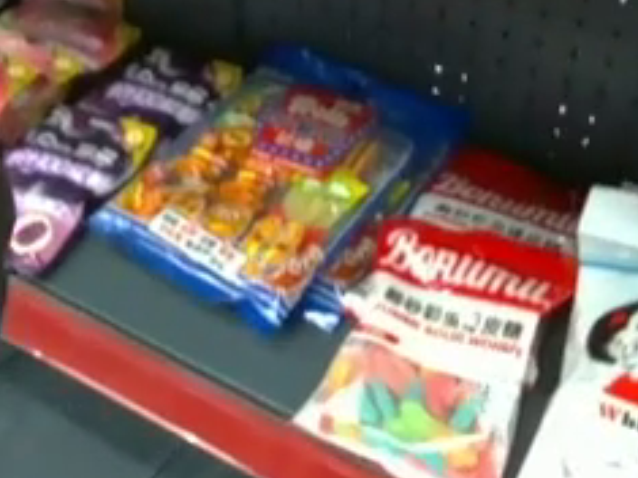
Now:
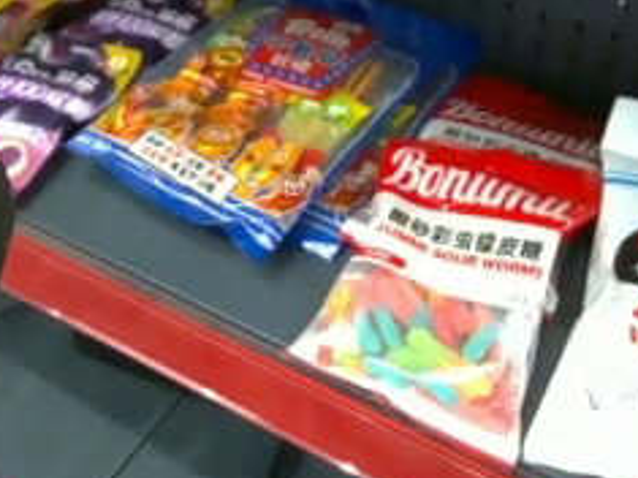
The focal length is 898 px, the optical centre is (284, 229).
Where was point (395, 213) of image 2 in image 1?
[390, 292]
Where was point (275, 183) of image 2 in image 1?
[281, 261]
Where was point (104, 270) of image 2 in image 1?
[125, 340]
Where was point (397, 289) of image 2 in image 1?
[391, 363]
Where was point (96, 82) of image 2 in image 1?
[114, 156]
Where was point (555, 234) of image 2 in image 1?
[534, 315]
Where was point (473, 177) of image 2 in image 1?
[461, 259]
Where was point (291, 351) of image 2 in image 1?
[296, 420]
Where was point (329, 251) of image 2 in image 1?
[330, 321]
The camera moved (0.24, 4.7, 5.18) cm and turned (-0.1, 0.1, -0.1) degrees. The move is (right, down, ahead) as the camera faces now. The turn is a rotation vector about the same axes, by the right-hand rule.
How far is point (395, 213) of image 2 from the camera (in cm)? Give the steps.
Match in image 1: (390, 292)
Lens distortion: small
With the camera's turn undone = (390, 292) rotated by (0.1, -0.1, 0.1) degrees = (388, 291)
Parallax in y = 291 - 213 = 78 px
Pixels from centre = 291 - 229 = 62 px
Depth = (focal length · move down - pixels from centre · move ahead) / parallax = (898 · 4.7 - 62 · 5.18) / 78 = (4220.6 - 321.16) / 78 = 3899.44 / 78 = 50.0 cm
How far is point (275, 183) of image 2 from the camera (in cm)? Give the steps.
Match in image 1: (281, 261)
Lens distortion: small
With the camera's turn undone = (281, 261) rotated by (0.1, -0.1, 0.1) degrees = (279, 259)
Parallax in y = 259 - 183 = 76 px
Pixels from centre = 259 - 229 = 30 px
Depth = (focal length · move down - pixels from centre · move ahead) / parallax = (898 · 4.7 - 30 · 5.18) / 76 = (4220.6 - 155.4) / 76 = 4065.2 / 76 = 53.5 cm
